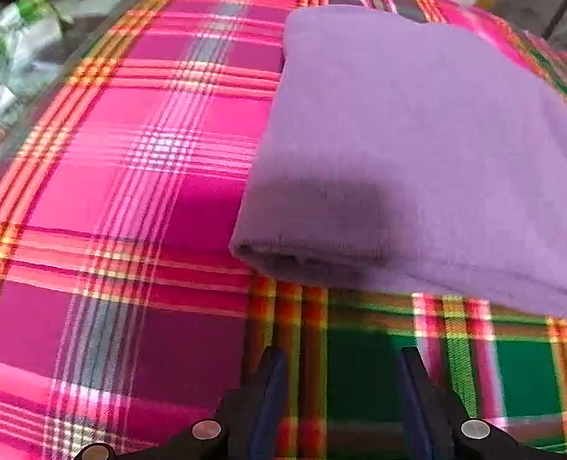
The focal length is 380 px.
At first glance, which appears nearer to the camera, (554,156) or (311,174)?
(311,174)

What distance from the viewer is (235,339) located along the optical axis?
0.443 ft

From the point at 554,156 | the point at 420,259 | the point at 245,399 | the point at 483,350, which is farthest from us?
the point at 554,156

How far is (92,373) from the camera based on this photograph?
0.120m

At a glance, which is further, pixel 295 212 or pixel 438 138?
pixel 438 138

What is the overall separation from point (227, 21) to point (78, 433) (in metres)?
0.289

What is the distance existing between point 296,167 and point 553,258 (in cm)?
11.4

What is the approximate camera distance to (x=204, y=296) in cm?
14.3

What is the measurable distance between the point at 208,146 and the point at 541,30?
1761 mm

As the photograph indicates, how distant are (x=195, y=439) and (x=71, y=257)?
0.106m

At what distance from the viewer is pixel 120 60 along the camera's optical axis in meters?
0.227

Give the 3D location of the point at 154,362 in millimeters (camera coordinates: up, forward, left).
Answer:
(-46, 126, 48)

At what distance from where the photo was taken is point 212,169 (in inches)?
7.08

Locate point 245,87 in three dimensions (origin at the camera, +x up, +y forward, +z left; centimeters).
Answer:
(8.7, 22.1, 2.5)

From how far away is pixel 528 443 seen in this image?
0.117 metres

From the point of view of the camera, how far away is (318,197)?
129mm

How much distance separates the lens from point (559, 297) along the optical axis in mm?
130

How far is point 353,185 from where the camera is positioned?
0.433 ft

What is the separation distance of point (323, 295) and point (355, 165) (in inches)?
2.07

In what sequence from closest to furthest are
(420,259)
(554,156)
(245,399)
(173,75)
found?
1. (245,399)
2. (420,259)
3. (554,156)
4. (173,75)

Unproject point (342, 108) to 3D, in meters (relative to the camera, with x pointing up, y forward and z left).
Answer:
(0.051, 0.154, -0.024)

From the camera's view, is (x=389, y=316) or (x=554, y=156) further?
(x=554, y=156)
